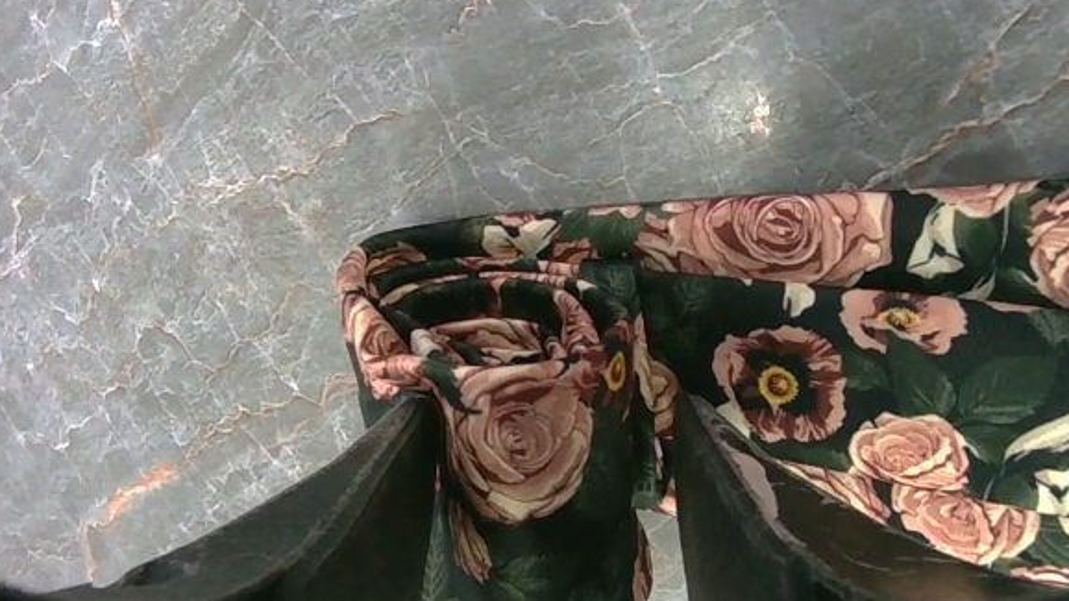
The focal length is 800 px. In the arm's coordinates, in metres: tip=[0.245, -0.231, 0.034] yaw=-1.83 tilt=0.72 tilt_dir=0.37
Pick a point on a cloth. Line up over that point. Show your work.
Cloth: at (1016, 359)
Where the gripper would land: (553, 416)
Gap right in the image ≈ 0.073 m
Gap up in the image ≈ 0.019 m
Image right, in the arm's axes = (cos(yaw), sin(yaw)) = (cos(-1.83), sin(-1.83)) = (-0.256, -0.967)
Image up, in the arm's axes = (-sin(yaw), cos(yaw)) = (0.967, -0.256)
Move = gap right · image right + gap up · image up = 0.073 · (-0.256, -0.967) + 0.019 · (0.967, -0.256) = (0.000, -0.075) m
New position = tip + move = (0.245, -0.231) + (0.000, -0.075) = (0.245, -0.306) m
Length of the move = √(0.000² + (-0.075)²) = 0.075 m
Already lined up (within 0.02 m)? 0.075 ≥ 0.02, so no
